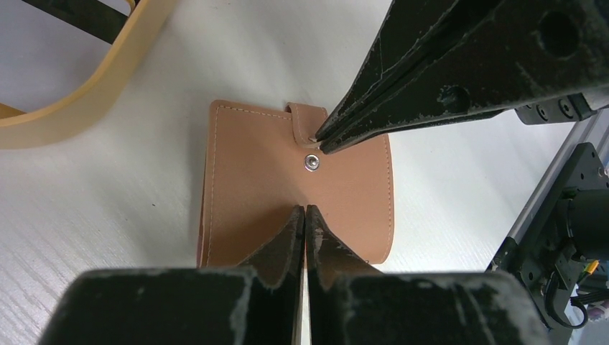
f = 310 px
What depth does the camera see the surface at 100,14 at (inches)? Digits only.
5

Can you tell if the surface at 519,151 is more than 20 inches away from the camera?
no

i need the depth for the surface at 224,113
[inches] Digits only.
6

I'd like the distance from the camera to the surface at 200,119. [inches] Digits only.
6

How far into the scene is the surface at 102,251, counting from the camera (inches)? Digits only.
5

